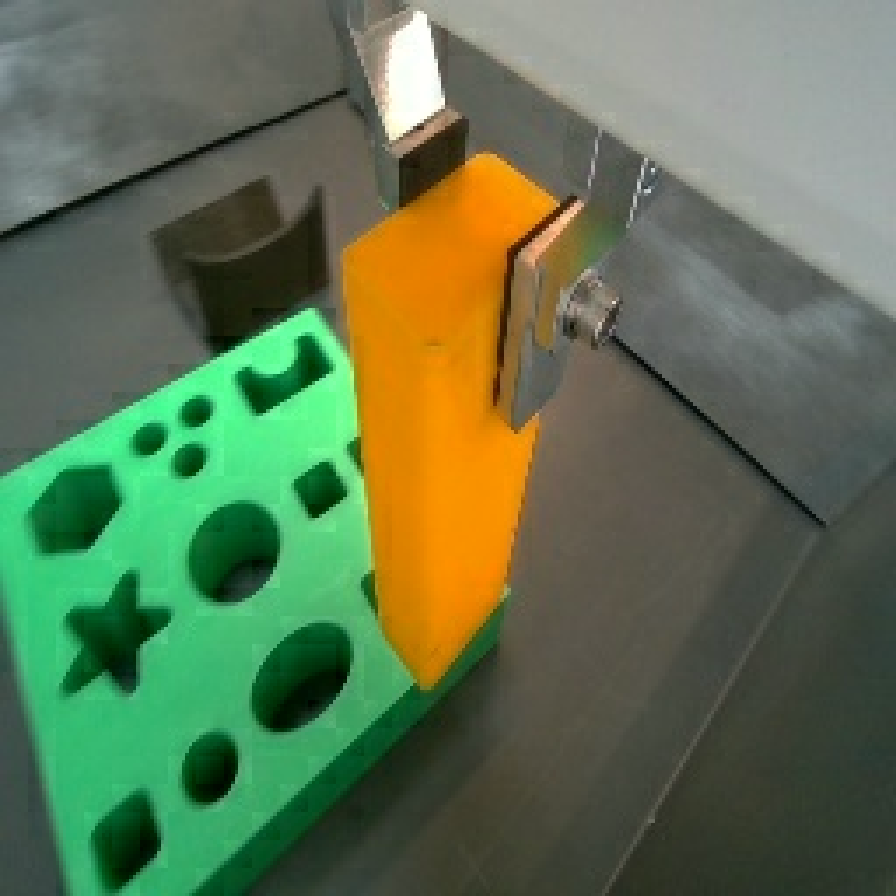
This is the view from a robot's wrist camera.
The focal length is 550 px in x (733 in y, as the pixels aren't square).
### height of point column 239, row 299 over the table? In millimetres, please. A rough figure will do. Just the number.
29

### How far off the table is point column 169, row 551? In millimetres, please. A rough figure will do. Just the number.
49

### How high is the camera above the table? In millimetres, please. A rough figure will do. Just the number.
328

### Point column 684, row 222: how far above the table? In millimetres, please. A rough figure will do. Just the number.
69

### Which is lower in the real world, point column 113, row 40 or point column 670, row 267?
point column 670, row 267

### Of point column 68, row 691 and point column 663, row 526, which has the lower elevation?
point column 663, row 526

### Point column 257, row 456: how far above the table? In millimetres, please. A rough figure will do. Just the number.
49

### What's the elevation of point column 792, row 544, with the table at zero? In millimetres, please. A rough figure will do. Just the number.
0

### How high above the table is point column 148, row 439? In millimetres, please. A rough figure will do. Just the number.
41

